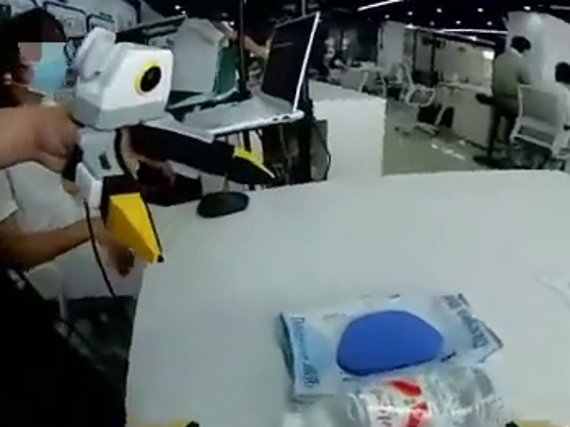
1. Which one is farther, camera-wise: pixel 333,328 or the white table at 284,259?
white table at 284,259
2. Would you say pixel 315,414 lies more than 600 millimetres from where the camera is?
No
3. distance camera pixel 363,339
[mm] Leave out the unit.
334
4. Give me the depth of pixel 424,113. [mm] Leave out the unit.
4406
